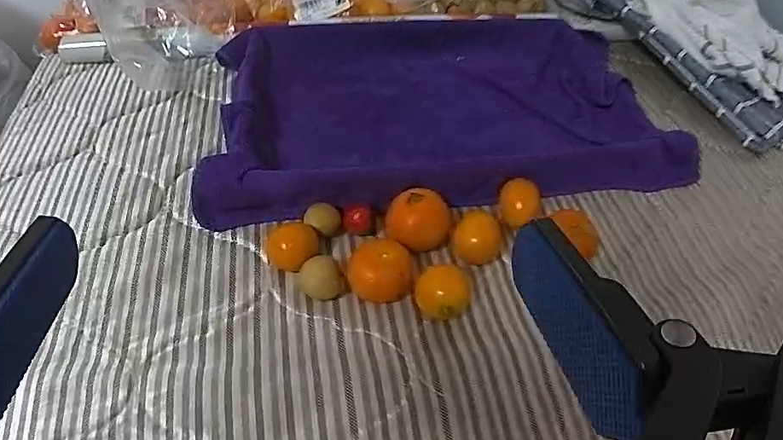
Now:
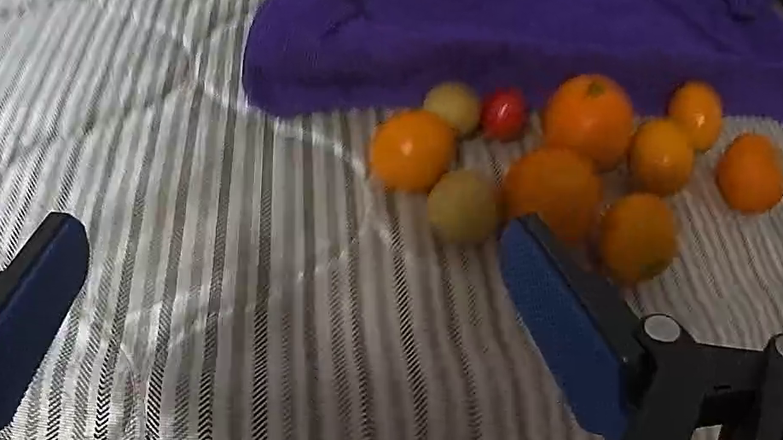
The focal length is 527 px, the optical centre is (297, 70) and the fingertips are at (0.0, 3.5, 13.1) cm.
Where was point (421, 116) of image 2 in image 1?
[297, 226]
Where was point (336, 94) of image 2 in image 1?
[250, 214]
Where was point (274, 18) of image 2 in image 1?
[209, 169]
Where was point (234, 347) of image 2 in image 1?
[188, 358]
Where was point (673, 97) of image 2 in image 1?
[501, 191]
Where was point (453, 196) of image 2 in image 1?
[314, 273]
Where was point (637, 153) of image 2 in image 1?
[458, 236]
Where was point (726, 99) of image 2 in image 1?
[556, 183]
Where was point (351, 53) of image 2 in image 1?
[256, 190]
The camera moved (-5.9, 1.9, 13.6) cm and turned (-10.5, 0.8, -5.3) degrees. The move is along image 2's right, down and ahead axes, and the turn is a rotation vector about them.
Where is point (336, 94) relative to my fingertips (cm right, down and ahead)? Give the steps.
In image 1: (250, 214)
Lens distortion: small
Corrected for the turn = (250, 214) rotated by (10.5, -0.8, 5.3) degrees = (236, 109)
Shift in x = 236 - 336 = -100 px
Pixels from centre = 236 - 297 = -61 px
Depth = (focal length · move right - pixels from centre · move ahead) / shift = (527 · (-5.9) - (-61) · 13.6) / (-100) = (-3109.3 - (-829.6)) / (-100) = -2279.7 / (-100) = 22.8 cm
Right of the camera = (x - centre x) · depth / focal length = (336 - 297) · 22.8 / 527 = 1.7 cm
Down from the camera = (y - centre y) · depth / focal length = (94 - 70) · 22.8 / 527 = 1.0 cm
From the fingertips = (right, down, depth) - fingertips = (1.7, 1.0, 22.8) - (0.0, 3.5, 13.1) = (1.7, -2.5, 9.7) cm
Between the fingers? no
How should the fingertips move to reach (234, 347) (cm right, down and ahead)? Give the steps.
In image 1: (188, 358)
Lens distortion: too large to triangulate
Depth ≈ 15.1 cm
Right of the camera ≈ -2.0 cm
Down from the camera ≈ 8.9 cm
From the fingertips = (right, down, depth) - fingertips = (-2.0, 8.9, 15.1) - (0.0, 3.5, 13.1) = (-2.0, 5.4, 2.0) cm
Between the fingers? no
